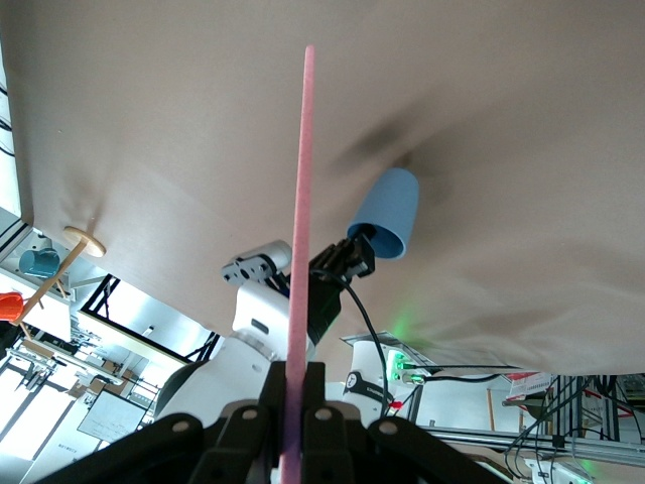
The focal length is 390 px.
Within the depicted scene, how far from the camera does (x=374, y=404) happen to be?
95.7 centimetres

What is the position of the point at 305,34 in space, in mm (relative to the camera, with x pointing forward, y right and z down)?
(434, -21, -234)

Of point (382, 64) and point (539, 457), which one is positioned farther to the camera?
point (539, 457)

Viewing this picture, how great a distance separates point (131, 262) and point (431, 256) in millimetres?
958

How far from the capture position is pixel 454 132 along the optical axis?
467mm

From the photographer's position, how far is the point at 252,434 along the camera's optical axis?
10.8 centimetres

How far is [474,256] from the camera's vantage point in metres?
0.635

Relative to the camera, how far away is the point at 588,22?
0.337 meters

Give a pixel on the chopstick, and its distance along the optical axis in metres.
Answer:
(299,202), 0.184 metres

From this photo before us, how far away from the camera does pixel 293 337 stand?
0.149m

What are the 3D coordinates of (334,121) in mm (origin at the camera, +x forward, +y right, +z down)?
(516, 12, -162)

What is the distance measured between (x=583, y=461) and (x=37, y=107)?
1796mm

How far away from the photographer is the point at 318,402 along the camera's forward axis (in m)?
0.126

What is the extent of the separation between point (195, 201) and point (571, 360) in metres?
0.829

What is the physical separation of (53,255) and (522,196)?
1.191 metres

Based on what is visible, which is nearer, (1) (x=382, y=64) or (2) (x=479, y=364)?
(1) (x=382, y=64)

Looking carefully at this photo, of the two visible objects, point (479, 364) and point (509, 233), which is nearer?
point (509, 233)

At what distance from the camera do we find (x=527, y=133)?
1.431 ft
